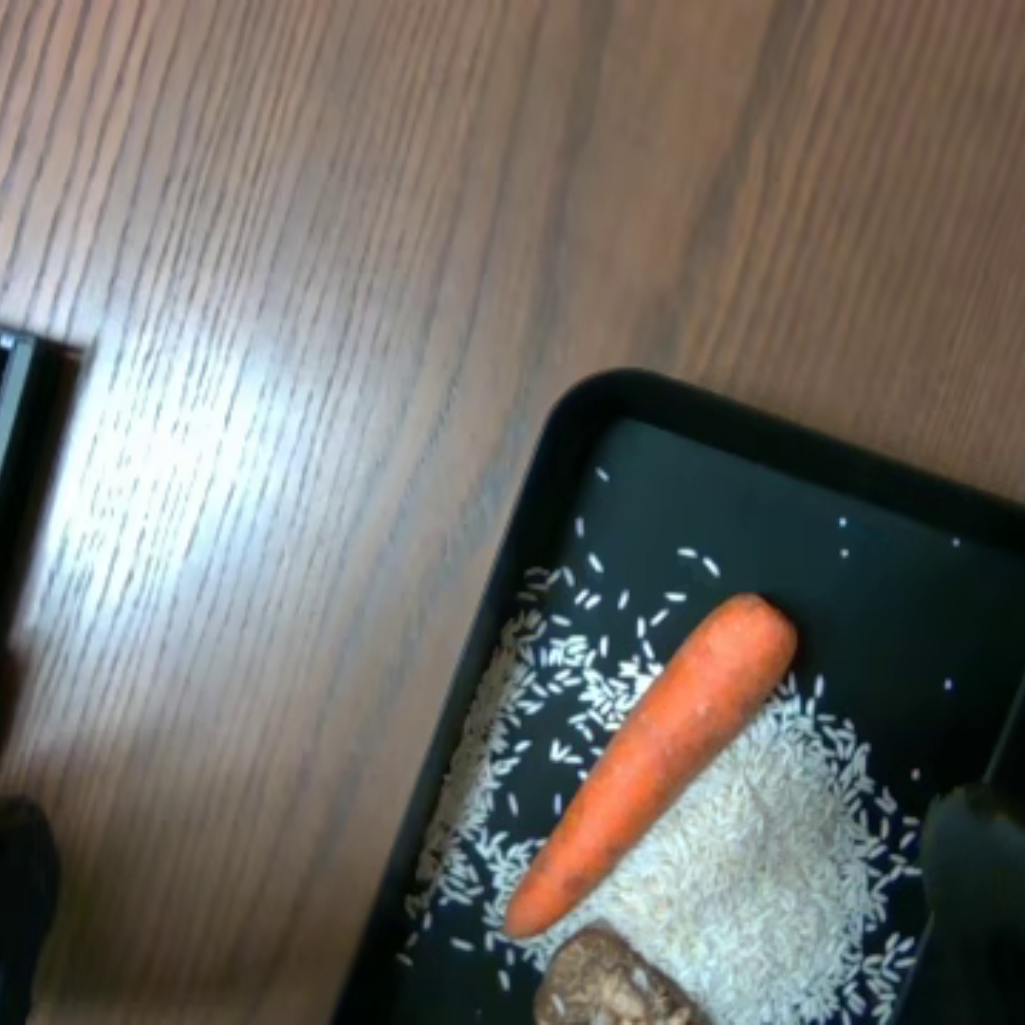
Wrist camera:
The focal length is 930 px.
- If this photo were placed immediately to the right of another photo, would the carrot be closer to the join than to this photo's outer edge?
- No.
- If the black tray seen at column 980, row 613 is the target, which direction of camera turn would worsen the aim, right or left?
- Left.
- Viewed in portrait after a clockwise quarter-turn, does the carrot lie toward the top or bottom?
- Bottom.
